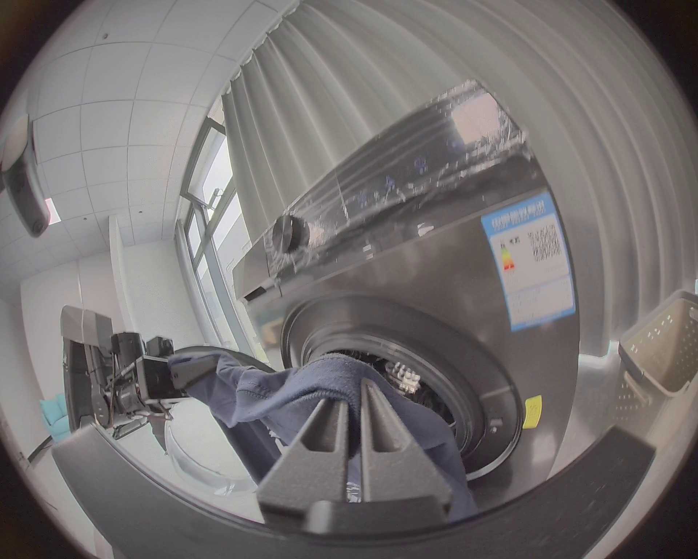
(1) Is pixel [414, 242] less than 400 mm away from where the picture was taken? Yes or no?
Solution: Yes.
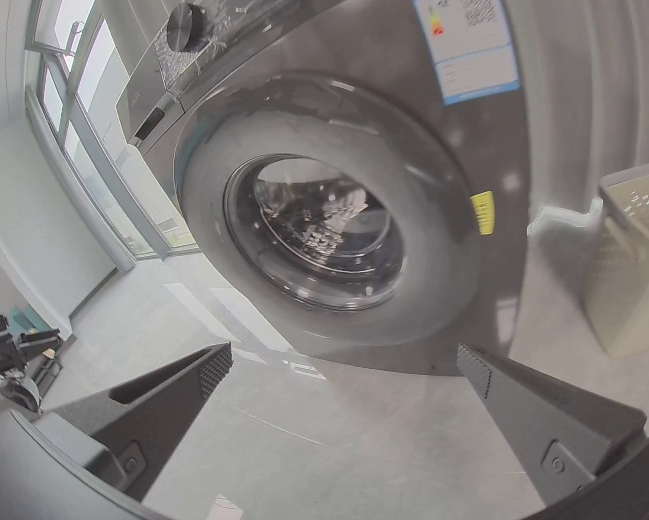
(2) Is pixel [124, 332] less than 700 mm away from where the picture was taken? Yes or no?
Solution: No.
